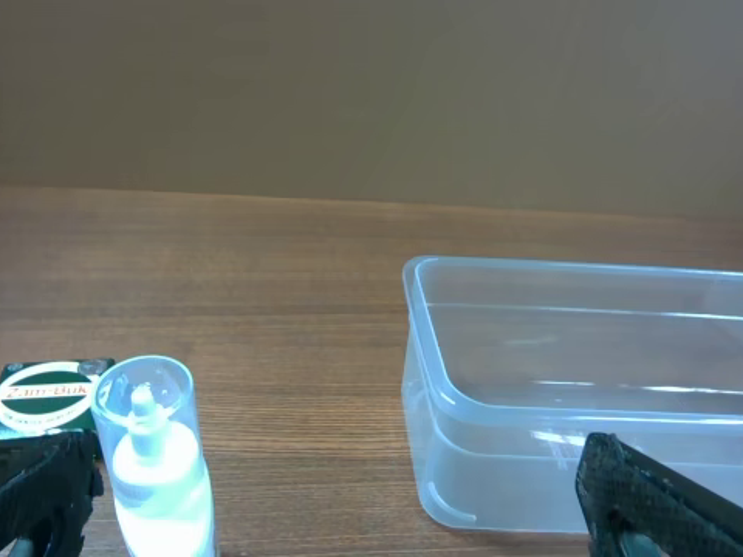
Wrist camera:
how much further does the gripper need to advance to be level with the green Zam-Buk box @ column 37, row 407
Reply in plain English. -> About 0.148 m.
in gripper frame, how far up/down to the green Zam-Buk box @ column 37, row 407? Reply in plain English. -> It's 0.115 m down in the gripper's frame.
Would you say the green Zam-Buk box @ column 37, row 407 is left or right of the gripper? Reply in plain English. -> It's left for the green Zam-Buk box @ column 37, row 407.
